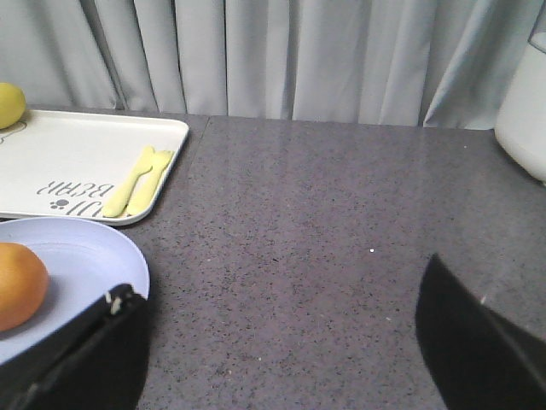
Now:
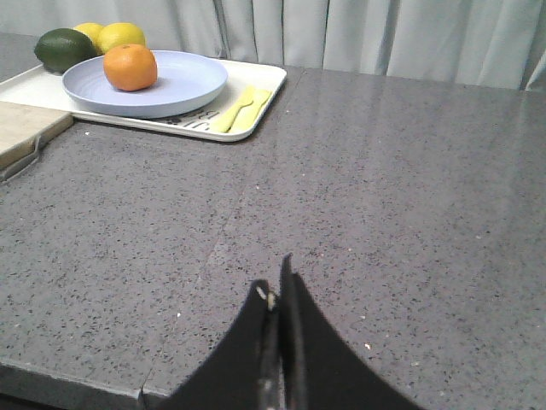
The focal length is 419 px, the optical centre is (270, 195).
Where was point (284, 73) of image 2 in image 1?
[186, 126]
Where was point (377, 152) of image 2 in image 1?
[286, 219]
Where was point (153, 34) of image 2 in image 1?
[35, 89]
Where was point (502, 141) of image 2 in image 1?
[404, 191]
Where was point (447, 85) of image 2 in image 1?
[350, 128]
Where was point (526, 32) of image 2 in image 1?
[418, 74]
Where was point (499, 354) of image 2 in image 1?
out of view
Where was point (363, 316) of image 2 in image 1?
out of view
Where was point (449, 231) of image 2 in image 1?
[360, 314]
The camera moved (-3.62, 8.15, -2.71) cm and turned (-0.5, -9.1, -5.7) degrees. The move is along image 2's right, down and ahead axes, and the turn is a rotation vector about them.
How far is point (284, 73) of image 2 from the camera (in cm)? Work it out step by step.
In image 1: (186, 126)
Lens distortion: small
With the camera's turn undone = (186, 126) rotated by (0.5, 9.1, 5.7) degrees = (261, 119)
Disparity in y = 119 - 73 = 46 px
Pixels from centre = 119 - 195 = -76 px
Depth = (focal length · move down - pixels from centre · move ahead) / disparity = (419 · 8.15 - (-76) · (-2.71)) / 46 = (3414.85 - 205.96) / 46 = 3208.89 / 46 = 69.8 cm
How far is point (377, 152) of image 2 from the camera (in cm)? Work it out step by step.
In image 1: (286, 219)
Lens distortion: small
With the camera's turn undone = (286, 219) rotated by (0.5, 9.1, 5.7) degrees = (351, 221)
Disparity in y = 221 - 152 = 69 px
Pixels from centre = 221 - 195 = 26 px
Depth = (focal length · move down - pixels from centre · move ahead) / disparity = (419 · 8.15 - 26 · (-2.71)) / 69 = (3414.85 - (-70.46)) / 69 = 3485.31 / 69 = 50.5 cm
